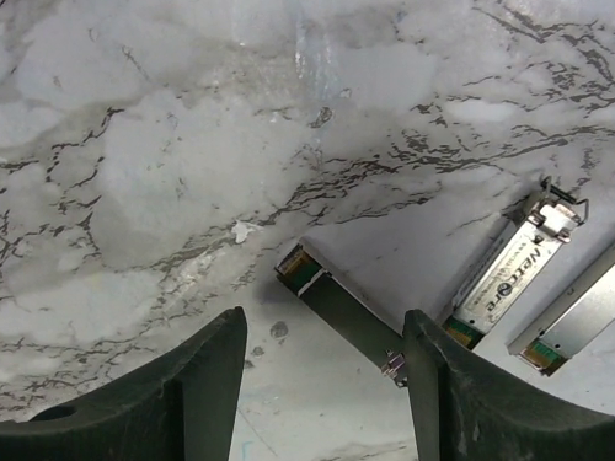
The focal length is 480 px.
What distance separates pixel x=392, y=346 from the camera? Reply in plain English.
15.5 centimeters, roughly.
So which is further, pixel x=55, y=79 or pixel x=607, y=128? Reply in plain English.
I'd go with pixel x=55, y=79.
I'd like to know the distance between pixel x=55, y=79 and pixel x=335, y=121. Reply in plain English.
That's roughly 8.5 centimeters.
Let me know the depth of pixel x=408, y=101. Reply in plain English.
It's 13.4 centimeters away.
